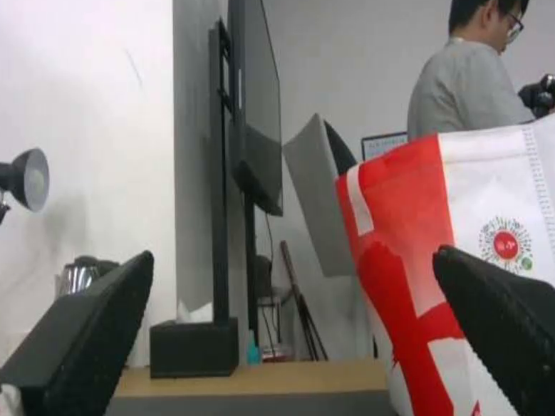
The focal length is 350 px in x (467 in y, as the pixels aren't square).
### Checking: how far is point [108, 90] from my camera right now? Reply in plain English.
1047mm.

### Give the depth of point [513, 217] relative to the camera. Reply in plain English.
I'd estimate 342mm.

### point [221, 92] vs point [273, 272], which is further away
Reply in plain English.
Point [273, 272] is further.

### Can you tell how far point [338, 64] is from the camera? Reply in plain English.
About 3431mm.

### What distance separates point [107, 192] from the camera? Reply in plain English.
That's 1013mm.

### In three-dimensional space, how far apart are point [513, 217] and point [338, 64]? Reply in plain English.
I'd say 3284mm.

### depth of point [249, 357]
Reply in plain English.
That's 1240mm.

